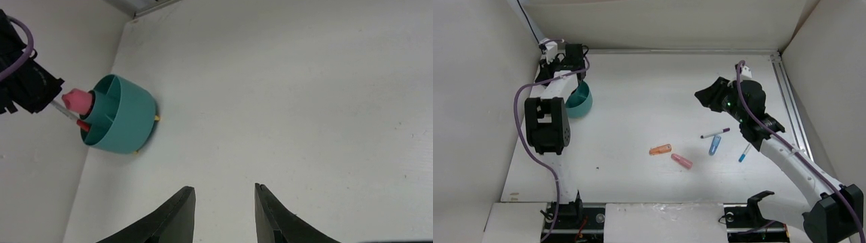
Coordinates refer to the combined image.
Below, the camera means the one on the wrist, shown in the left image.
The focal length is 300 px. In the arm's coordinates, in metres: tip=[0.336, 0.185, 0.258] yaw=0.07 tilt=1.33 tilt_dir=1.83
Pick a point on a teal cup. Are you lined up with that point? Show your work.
Teal cup: pixel (128, 125)
Going straight down, the gripper lands at: (363, 235)
Error right in the picture ≈ -0.353 m
Error up in the picture ≈ 0.218 m
Picture right, in the arm's axes = (cos(yaw), sin(yaw)) = (cos(0.07), sin(0.07)) = (0.998, 0.070)
Picture up, in the arm's axes = (-sin(yaw), cos(yaw)) = (-0.070, 0.998)
Move = error right × picture right + error up × picture up = -0.353 × (0.998, 0.070) + 0.218 × (-0.070, 0.998) = (-0.368, 0.193) m
Goal = tip + move = (0.336, 0.185) + (-0.368, 0.193) = (-0.032, 0.378) m
Length of the move = √((-0.368)² + 0.193²) = 0.416 m
Lined up (within 0.02 m)? 0.416 ≥ 0.02, so no
